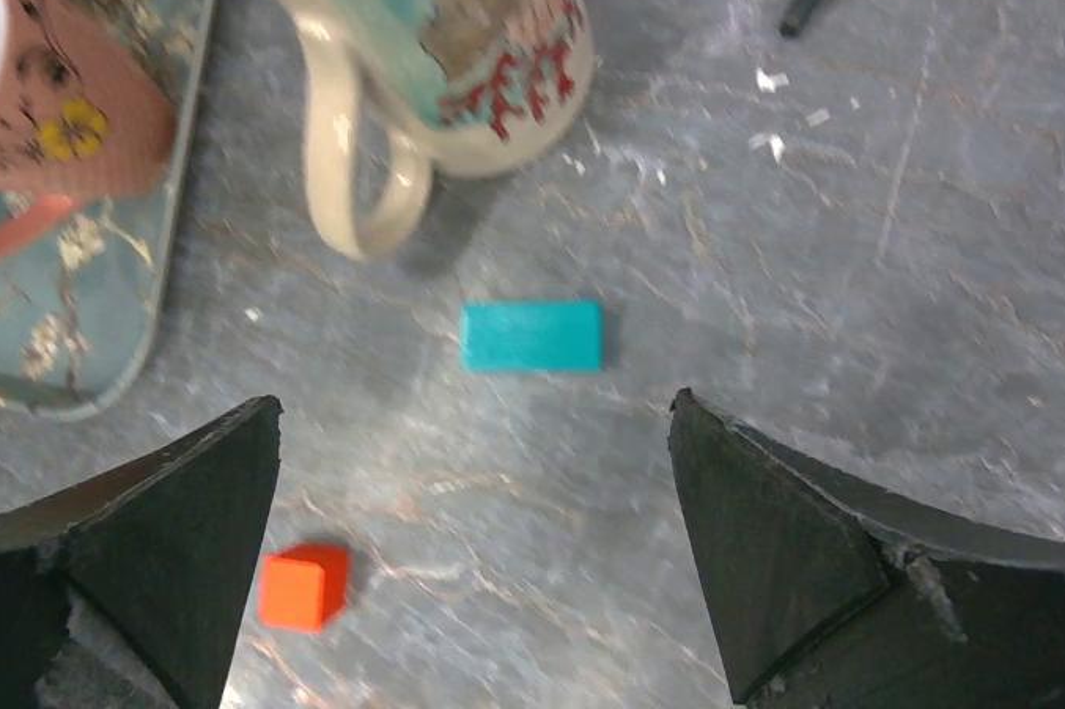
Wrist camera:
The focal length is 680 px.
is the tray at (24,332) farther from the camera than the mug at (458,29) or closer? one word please farther
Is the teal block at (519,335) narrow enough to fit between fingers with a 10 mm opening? no
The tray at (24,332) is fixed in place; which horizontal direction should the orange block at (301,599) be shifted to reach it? left
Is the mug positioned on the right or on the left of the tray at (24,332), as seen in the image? right
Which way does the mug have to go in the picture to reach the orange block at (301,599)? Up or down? down
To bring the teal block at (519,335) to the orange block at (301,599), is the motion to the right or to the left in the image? left
